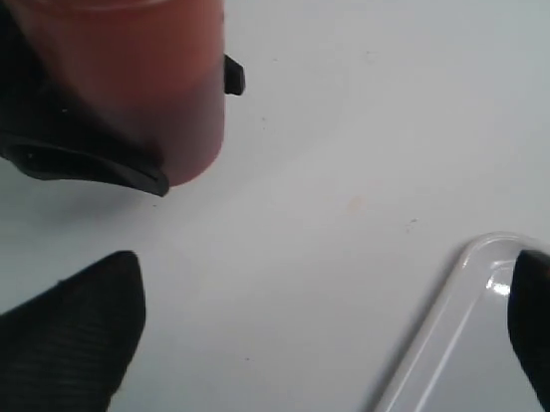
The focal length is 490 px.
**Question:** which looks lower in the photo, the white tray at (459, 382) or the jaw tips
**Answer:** The white tray at (459, 382).

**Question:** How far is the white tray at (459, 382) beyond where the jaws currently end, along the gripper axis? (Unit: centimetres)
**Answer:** Approx. 10.9 cm.

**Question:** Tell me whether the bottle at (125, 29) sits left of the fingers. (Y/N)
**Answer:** Y.

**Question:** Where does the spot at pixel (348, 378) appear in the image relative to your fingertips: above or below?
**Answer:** Below.

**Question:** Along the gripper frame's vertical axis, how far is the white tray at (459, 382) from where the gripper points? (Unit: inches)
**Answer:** 4.9 in down.

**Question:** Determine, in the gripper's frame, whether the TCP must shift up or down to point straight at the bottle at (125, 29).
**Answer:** Up.

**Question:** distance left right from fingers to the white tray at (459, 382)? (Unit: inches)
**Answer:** 3.0 in right.

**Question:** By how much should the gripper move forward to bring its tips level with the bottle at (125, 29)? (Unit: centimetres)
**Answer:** Approx. 4.1 cm.

